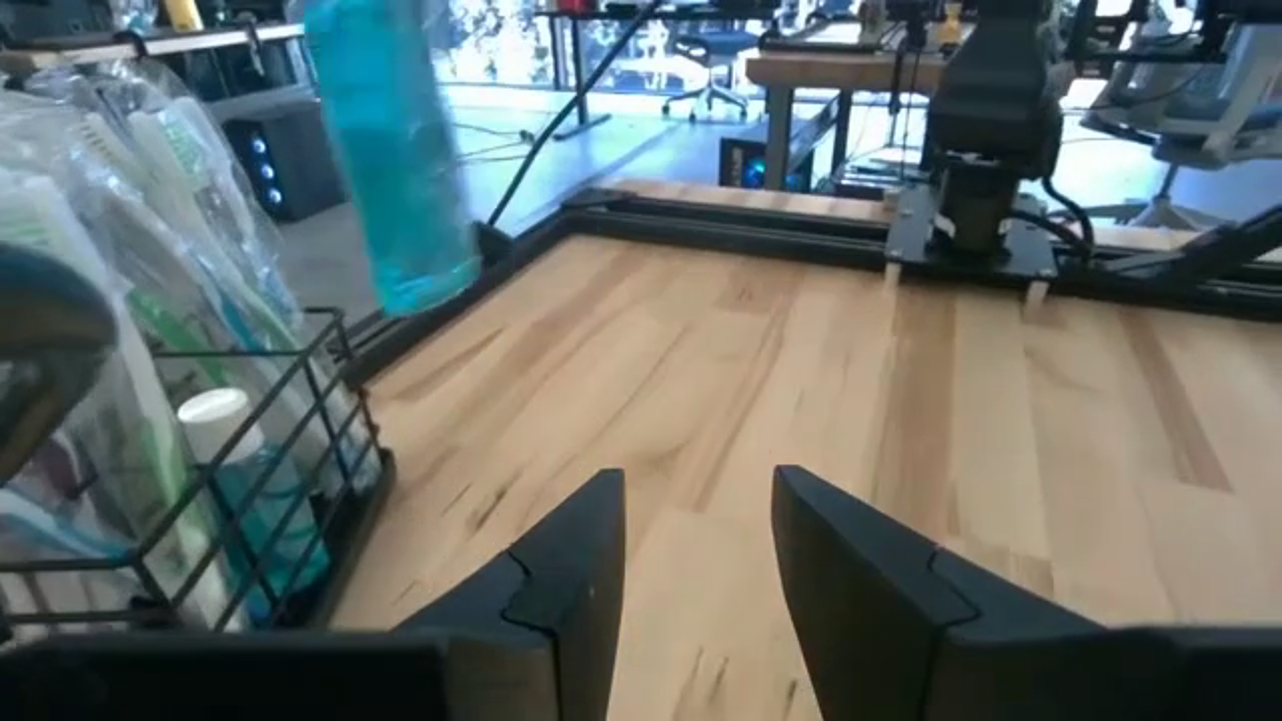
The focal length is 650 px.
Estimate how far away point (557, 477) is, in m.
0.346
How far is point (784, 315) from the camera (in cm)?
49.1
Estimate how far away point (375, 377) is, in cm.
43.7
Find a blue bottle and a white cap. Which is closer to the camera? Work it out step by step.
Blue bottle: at (367, 39), depth ≈ 11.9 cm
White cap: at (215, 411), depth ≈ 22.8 cm
Depths: 11.9 < 22.8
Closer to the camera: blue bottle
